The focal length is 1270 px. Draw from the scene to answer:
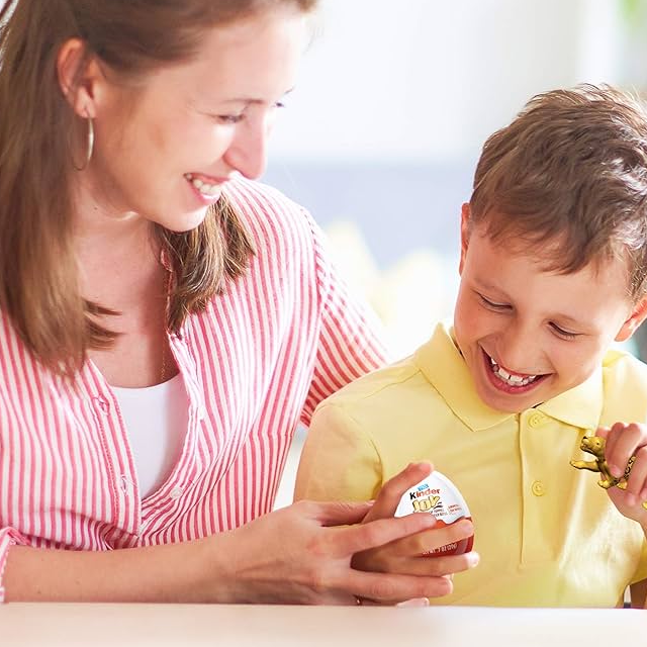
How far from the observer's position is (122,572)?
1.18 meters

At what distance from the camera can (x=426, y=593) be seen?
1126 mm

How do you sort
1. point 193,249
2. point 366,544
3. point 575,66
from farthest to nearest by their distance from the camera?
1. point 575,66
2. point 193,249
3. point 366,544

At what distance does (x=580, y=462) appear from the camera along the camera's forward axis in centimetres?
115

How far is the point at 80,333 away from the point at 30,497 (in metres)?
0.17

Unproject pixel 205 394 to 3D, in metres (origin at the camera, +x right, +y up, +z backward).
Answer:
(-0.13, -0.08, -1.36)

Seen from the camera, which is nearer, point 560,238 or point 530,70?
point 560,238

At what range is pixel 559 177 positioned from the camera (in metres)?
1.21

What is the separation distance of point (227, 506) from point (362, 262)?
2.53 m

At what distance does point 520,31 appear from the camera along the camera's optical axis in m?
4.19

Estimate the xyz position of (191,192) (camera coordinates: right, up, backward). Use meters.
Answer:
(-0.12, 0.12, -1.18)

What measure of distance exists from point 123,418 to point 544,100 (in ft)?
1.78

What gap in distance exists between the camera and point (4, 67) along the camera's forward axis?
1.23 metres

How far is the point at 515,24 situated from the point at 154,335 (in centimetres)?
310

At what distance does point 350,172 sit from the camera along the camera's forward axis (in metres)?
4.27

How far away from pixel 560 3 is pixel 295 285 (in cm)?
302

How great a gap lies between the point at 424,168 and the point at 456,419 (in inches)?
118

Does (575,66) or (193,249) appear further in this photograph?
(575,66)

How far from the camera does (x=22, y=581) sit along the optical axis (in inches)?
45.8

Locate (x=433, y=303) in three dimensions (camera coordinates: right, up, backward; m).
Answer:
(0.33, 0.06, -3.85)

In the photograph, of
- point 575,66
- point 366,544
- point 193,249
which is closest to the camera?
point 366,544

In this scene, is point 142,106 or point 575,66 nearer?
point 142,106

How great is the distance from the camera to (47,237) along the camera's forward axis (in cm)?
121
